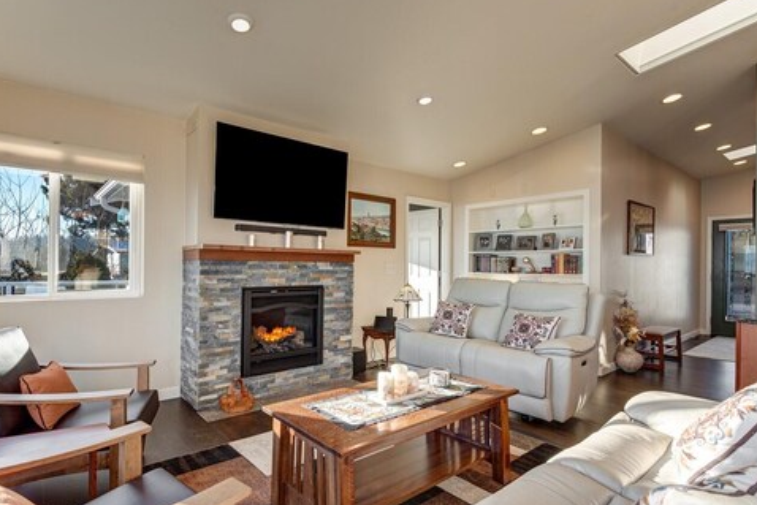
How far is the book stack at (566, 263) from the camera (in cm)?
519.9
